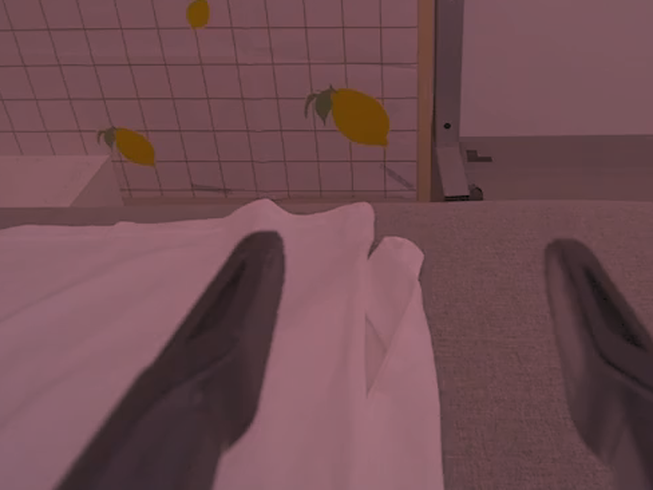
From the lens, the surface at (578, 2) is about 95.0 cm away.
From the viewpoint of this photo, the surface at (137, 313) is 35.9 cm away.
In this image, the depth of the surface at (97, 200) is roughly 96.6 cm.
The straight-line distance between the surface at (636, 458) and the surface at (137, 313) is 31.8 cm.
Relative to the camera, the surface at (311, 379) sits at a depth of 30.7 cm.
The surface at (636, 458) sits 7.1 cm from the camera.
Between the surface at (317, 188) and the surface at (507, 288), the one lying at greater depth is the surface at (317, 188).
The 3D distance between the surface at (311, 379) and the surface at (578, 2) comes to 86.9 cm.
